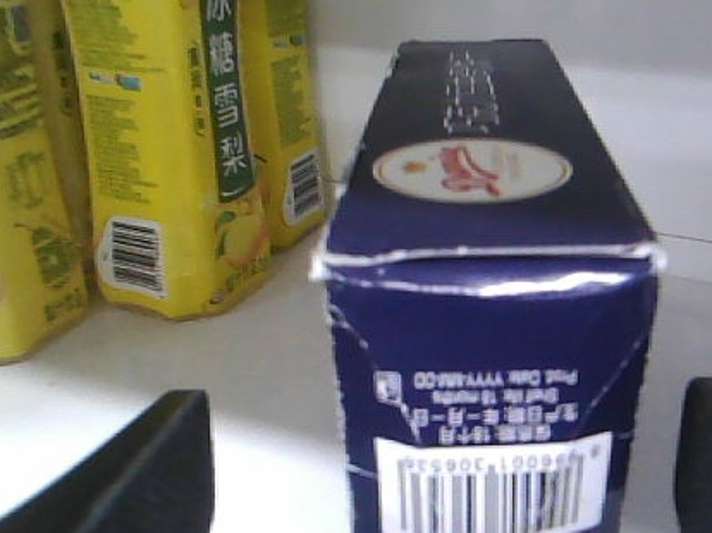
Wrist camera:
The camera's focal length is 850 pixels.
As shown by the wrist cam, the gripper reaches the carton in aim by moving up.
